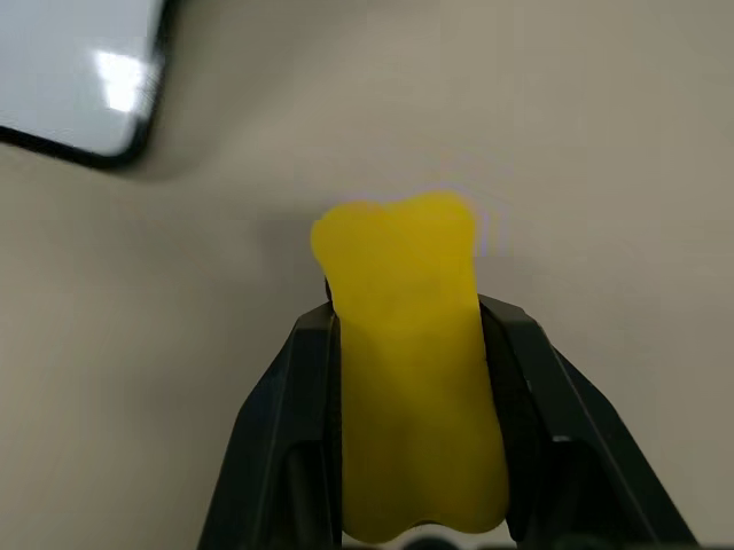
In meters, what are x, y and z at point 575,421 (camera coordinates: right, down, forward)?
(0.030, 0.020, 0.062)

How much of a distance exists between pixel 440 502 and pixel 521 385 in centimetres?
2.4

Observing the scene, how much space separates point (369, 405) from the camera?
7.9 cm

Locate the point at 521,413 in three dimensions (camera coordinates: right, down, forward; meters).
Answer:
(0.024, 0.021, 0.068)

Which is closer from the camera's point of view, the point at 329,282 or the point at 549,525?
the point at 549,525

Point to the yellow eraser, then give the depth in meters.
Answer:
(411, 377), 0.080 meters

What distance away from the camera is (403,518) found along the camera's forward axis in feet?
0.24

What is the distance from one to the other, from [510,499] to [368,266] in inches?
1.83

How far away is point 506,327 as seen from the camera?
0.253 feet

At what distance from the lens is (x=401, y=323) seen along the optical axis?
83 millimetres

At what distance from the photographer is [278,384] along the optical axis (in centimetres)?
6.8

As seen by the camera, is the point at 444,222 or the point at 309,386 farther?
the point at 444,222

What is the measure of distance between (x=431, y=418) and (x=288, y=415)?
0.03 metres

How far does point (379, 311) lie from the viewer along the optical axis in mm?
84

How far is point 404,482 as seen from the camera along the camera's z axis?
7.4 centimetres

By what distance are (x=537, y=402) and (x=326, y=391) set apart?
30 mm

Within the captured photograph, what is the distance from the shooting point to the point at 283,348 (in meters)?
0.07
